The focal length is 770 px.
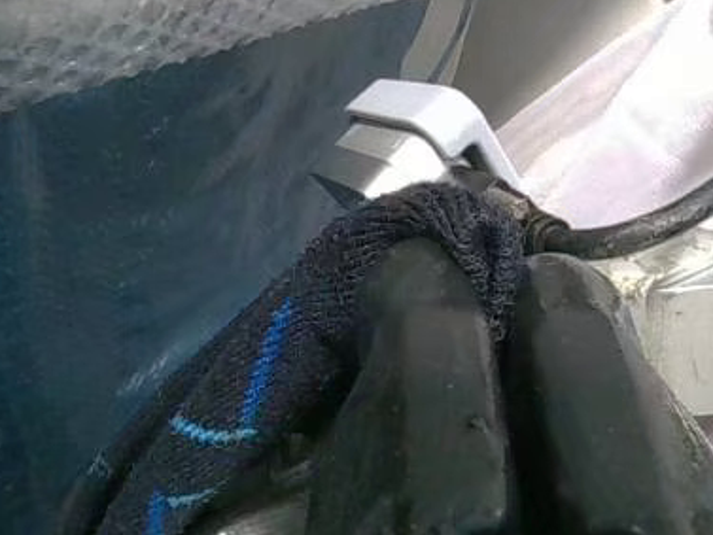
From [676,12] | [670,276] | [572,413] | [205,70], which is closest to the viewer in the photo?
[572,413]

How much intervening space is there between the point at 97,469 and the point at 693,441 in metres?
0.074

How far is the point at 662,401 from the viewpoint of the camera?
0.068 meters

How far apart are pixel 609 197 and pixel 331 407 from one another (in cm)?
41.7

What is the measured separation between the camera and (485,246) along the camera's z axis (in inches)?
3.48

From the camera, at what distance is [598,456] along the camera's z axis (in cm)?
6.1

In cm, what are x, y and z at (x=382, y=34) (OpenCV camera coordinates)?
(1.2, -10.7, 34.6)

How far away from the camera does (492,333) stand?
8.3 centimetres

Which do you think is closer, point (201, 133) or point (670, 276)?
point (670, 276)

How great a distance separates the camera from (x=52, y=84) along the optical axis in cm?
19.3

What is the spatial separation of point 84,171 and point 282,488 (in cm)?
16.6

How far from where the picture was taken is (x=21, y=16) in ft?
0.539

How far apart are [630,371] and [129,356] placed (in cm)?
27.2

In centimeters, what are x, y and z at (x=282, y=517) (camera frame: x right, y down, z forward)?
(-0.8, 2.8, 9.2)

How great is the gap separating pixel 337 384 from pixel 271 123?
0.736 ft

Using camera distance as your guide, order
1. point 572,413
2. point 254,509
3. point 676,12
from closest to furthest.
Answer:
point 572,413 < point 254,509 < point 676,12

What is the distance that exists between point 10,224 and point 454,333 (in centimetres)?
18.7

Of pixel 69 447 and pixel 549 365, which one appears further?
pixel 69 447

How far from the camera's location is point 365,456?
64 mm

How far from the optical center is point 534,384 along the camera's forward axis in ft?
0.231

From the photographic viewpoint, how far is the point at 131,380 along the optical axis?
32.5 cm

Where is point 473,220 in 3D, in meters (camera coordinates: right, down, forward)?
(0.014, -0.006, 0.090)

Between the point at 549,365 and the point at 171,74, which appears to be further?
the point at 171,74
